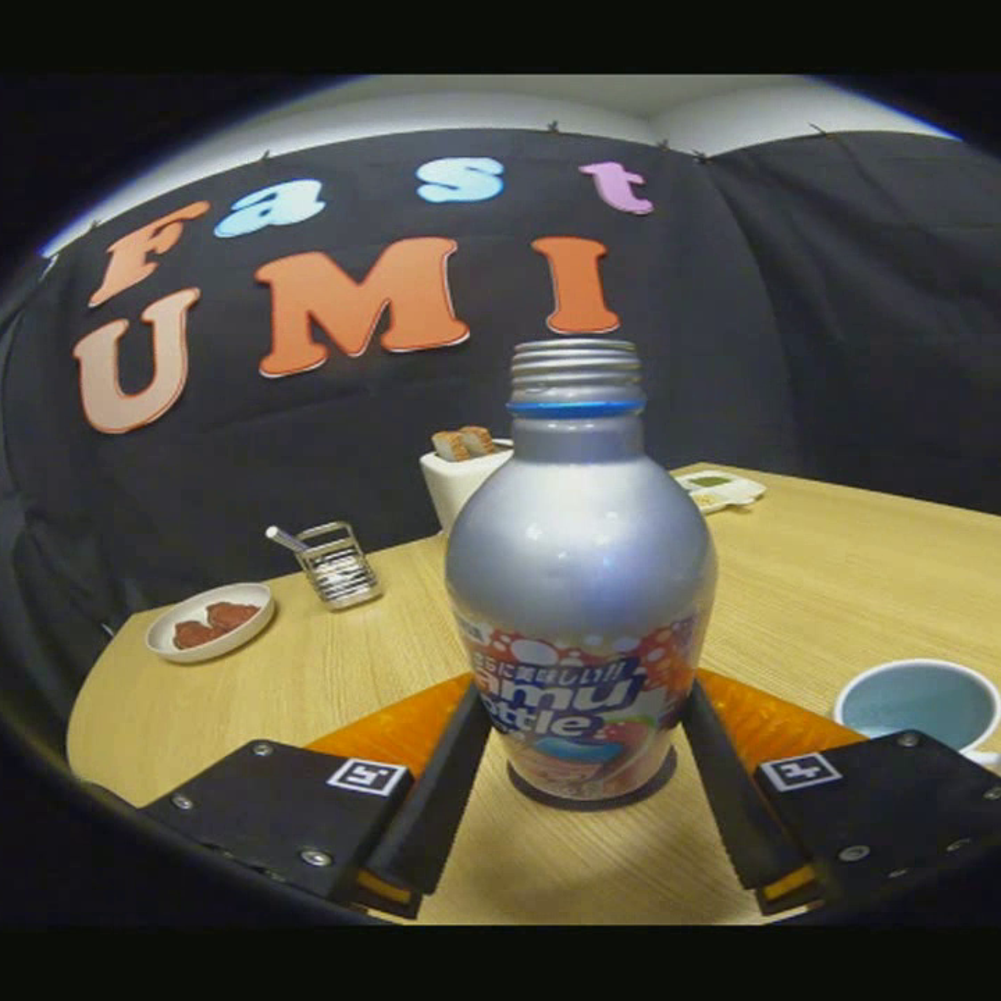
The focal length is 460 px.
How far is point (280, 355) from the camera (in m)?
0.490
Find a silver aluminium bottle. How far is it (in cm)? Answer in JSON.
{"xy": [580, 544], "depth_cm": 8.7}
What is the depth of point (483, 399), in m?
0.623
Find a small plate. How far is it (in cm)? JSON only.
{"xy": [241, 592], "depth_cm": 46.0}
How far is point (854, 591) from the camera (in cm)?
28.8
